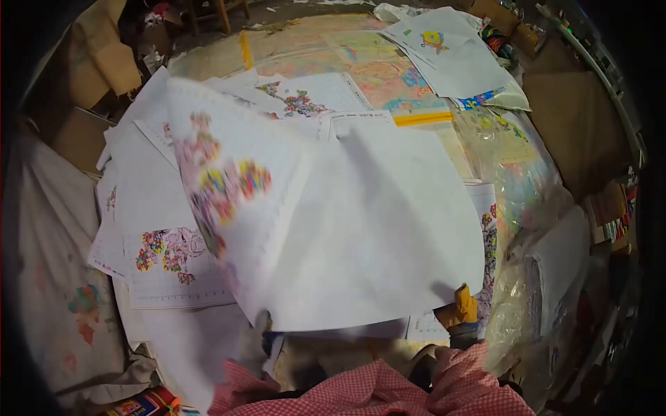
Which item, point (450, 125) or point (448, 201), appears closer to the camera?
point (448, 201)

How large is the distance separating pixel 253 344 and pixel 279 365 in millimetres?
238

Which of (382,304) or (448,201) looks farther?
(448,201)

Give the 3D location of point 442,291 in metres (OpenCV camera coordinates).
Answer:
(0.215, 0.140, 0.334)

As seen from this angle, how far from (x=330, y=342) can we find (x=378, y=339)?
12.8 cm

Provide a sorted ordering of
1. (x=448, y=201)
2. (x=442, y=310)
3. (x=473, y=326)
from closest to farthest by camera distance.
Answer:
(x=473, y=326)
(x=442, y=310)
(x=448, y=201)

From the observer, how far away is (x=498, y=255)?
55.9cm

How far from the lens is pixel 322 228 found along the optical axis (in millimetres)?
493

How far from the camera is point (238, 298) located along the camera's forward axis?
326mm

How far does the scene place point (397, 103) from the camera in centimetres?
70.9

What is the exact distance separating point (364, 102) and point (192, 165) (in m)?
0.619

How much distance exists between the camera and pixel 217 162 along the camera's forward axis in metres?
0.322

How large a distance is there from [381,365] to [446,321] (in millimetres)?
148

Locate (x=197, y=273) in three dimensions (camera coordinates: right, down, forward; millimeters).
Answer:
(-323, 144, 456)

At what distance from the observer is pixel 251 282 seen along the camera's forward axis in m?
0.324

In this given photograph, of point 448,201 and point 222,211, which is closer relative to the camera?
point 222,211

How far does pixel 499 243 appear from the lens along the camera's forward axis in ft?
1.878

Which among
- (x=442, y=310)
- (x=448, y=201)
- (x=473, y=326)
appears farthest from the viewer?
(x=448, y=201)

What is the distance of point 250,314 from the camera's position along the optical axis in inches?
13.05

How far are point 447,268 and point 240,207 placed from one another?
1.258ft

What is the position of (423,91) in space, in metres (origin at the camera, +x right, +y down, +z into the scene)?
(0.419, -0.536, 0.737)

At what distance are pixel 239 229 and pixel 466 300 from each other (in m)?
0.395

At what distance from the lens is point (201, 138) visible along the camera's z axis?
316 mm
